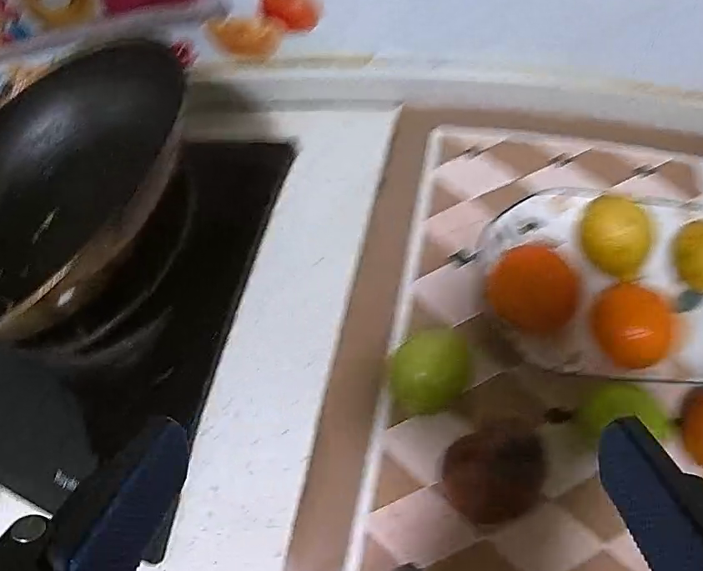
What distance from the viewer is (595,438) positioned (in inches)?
11.06

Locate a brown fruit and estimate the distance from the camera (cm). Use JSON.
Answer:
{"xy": [494, 474], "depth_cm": 26.0}

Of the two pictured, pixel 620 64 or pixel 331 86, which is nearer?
pixel 620 64

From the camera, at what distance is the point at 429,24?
1.378ft

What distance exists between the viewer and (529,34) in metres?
0.402

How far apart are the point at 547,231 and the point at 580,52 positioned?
7.10 inches

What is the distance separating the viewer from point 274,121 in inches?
20.42

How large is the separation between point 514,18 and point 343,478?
400mm

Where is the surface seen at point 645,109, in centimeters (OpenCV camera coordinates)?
(28.6, -17.2, 41.9)

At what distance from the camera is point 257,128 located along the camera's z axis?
0.516 metres

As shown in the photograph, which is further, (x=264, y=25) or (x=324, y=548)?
(x=264, y=25)

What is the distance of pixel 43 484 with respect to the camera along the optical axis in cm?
34.8

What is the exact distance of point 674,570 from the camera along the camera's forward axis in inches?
2.59

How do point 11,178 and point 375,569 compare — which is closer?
point 375,569

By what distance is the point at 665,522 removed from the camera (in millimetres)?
71

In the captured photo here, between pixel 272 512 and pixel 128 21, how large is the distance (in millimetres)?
503

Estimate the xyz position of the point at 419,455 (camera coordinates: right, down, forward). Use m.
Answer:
(0.044, 0.114, 0.328)

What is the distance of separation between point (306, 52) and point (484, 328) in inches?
12.80
